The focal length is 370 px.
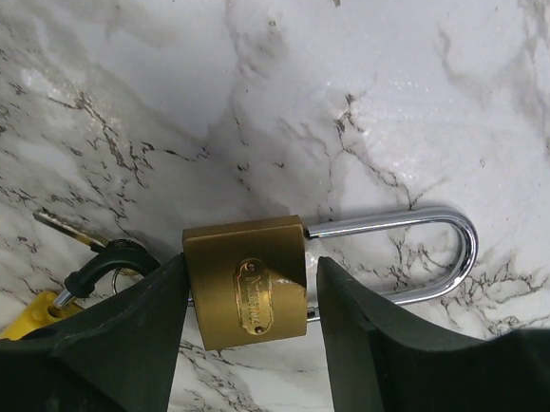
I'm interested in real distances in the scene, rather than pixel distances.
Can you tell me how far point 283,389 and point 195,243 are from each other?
0.348 ft

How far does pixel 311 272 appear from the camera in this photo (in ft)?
0.540

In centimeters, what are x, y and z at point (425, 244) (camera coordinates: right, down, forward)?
(6.8, 1.7, 16.8)

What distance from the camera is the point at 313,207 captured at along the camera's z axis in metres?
0.152

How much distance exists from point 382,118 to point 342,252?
0.058 metres

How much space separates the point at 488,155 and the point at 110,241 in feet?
0.516

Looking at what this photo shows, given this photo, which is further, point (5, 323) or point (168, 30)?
point (5, 323)

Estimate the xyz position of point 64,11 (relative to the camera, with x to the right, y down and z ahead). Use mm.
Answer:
(-64, -59, 113)

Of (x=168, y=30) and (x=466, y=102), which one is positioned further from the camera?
(x=466, y=102)

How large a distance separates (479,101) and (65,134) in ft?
0.502

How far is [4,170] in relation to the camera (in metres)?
0.127

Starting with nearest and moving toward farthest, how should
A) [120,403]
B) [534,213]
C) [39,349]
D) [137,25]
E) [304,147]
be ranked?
[39,349], [120,403], [137,25], [304,147], [534,213]

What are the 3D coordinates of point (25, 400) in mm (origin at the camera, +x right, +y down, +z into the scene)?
(-36, 28, 51)

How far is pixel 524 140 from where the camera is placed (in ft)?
0.511

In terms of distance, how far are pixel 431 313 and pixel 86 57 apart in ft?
0.609

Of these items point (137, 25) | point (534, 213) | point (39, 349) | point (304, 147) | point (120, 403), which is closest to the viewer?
point (39, 349)

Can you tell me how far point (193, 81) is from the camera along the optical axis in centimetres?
12.6

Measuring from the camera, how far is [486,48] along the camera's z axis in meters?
0.138

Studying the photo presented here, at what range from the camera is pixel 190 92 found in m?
0.128

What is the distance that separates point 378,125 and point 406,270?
0.231 feet

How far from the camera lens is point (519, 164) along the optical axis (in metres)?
0.160

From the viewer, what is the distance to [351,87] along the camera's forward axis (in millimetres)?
136

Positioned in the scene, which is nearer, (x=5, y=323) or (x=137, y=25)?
(x=137, y=25)
